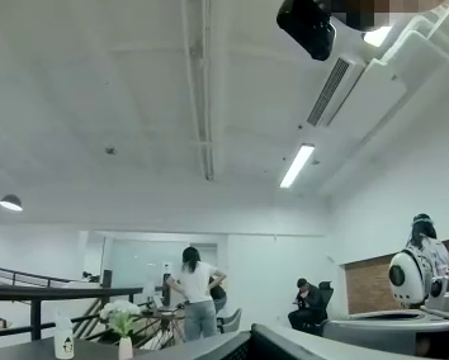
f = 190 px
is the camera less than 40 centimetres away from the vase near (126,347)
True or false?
false
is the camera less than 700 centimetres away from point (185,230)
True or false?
true
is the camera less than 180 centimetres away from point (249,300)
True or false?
false
